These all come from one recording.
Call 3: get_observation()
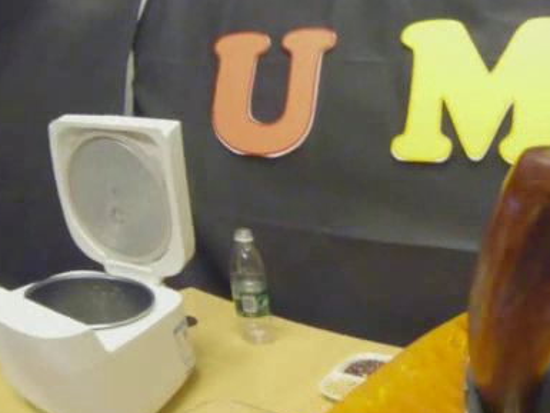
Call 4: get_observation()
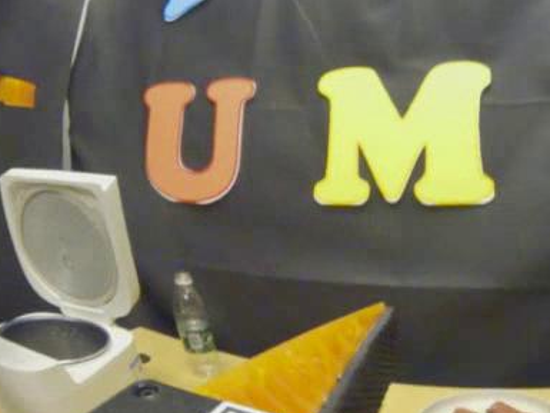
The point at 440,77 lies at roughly 81.1 centimetres from the camera.
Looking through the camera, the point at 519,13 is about 72.7 centimetres away.
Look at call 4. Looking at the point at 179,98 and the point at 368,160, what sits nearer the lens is the point at 368,160.
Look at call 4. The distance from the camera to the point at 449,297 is 81.1 centimetres.
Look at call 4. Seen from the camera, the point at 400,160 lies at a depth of 85.3 centimetres.
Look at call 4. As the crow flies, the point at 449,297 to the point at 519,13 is 65.2 centimetres.
